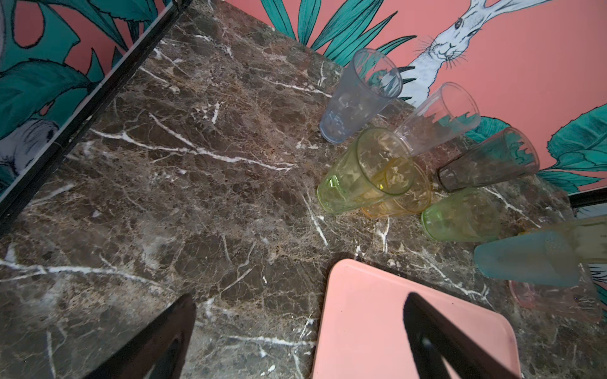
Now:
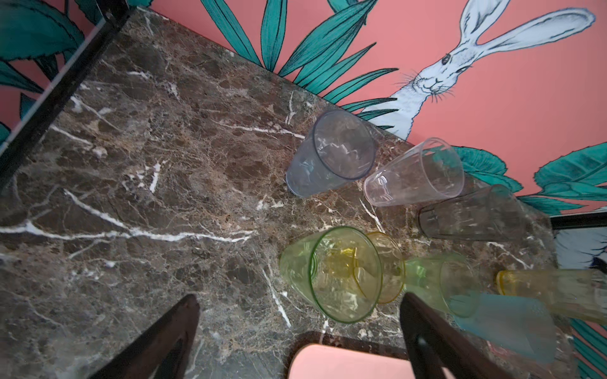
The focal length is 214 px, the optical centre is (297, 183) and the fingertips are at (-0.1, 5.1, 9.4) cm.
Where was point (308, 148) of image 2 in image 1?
[349, 77]
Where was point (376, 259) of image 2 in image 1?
[410, 167]
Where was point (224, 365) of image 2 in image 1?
[273, 265]
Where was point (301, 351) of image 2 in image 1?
[337, 264]
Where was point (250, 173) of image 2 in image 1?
[290, 119]
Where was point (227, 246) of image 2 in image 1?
[273, 173]
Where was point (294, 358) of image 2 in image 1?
[331, 270]
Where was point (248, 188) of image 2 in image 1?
[288, 131]
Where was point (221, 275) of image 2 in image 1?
[269, 194]
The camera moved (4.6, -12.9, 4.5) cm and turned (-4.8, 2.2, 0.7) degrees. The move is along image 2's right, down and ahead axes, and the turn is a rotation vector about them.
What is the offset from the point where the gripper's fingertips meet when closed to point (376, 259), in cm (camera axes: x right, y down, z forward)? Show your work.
Match in image 1: (410, 167)
Lens distortion: small
Without the rotation = (410, 167) rotated by (4.8, -2.2, -0.7) degrees = (400, 148)
Disparity in y = 148 - 259 = -111 px
Pixels from centre = 148 - 183 = -35 px
Depth = (focal length * move down - pixels from centre * move ahead) / disparity = (214 * (-12.9) - (-35) * 4.5) / (-111) = (-2760.6 - (-157.5)) / (-111) = -2603.1 / (-111) = 23.5 cm
Right of the camera ~ 8.7 cm
Down from the camera ~ 7.9 cm
Offset = (right, down, depth) - fingertips = (8.7, 7.9, 23.5) - (-0.1, 5.1, 9.4) = (8.8, 2.8, 14.1) cm
Is that point where the fingertips would close? no
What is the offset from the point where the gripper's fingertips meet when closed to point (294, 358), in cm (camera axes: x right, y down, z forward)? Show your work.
Match in image 1: (331, 270)
Lens distortion: small
Without the rotation = (331, 270) rotated by (4.8, -2.2, -0.7) degrees = (323, 249)
Disparity in y = 249 - 358 = -109 px
Pixels from centre = 249 - 183 = 66 px
Depth = (focal length * move down - pixels from centre * move ahead) / disparity = (214 * (-12.9) - 66 * 4.5) / (-109) = (-2760.6 - 297) / (-109) = -3057.6 / (-109) = 28.1 cm
Right of the camera ~ -0.3 cm
Down from the camera ~ 21.6 cm
Offset = (right, down, depth) - fingertips = (-0.3, 21.6, 28.1) - (-0.1, 5.1, 9.4) = (-0.2, 16.5, 18.7) cm
Is that point where the fingertips would close? no
